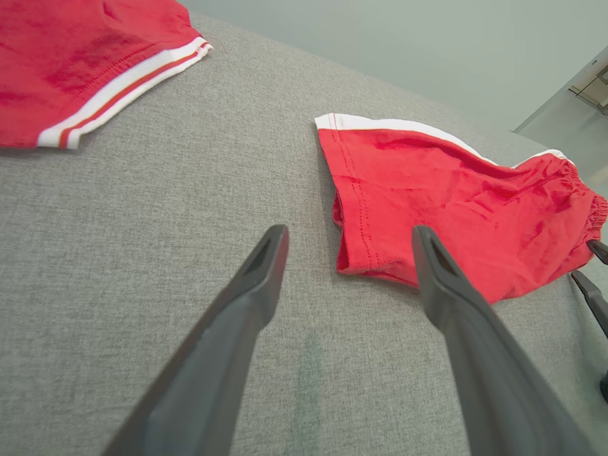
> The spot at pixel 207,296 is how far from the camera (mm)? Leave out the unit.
151
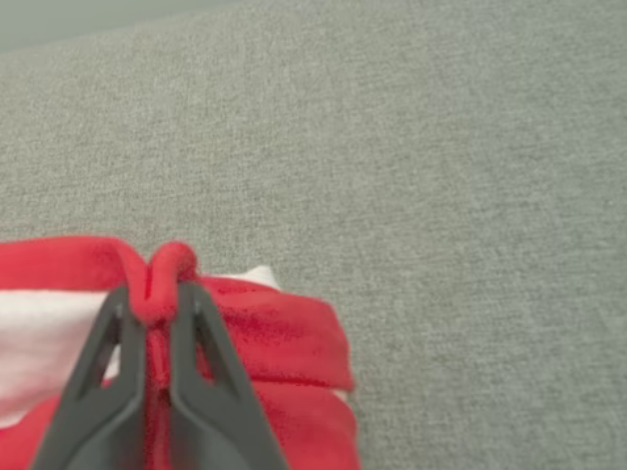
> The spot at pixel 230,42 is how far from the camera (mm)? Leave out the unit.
266
